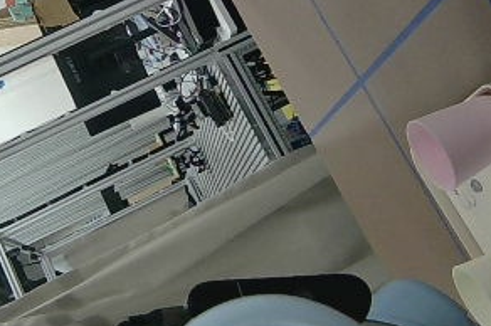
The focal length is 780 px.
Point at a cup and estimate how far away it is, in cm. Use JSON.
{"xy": [461, 138], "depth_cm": 71.9}
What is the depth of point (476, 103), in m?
0.74
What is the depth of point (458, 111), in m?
0.74
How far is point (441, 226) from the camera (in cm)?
104.3
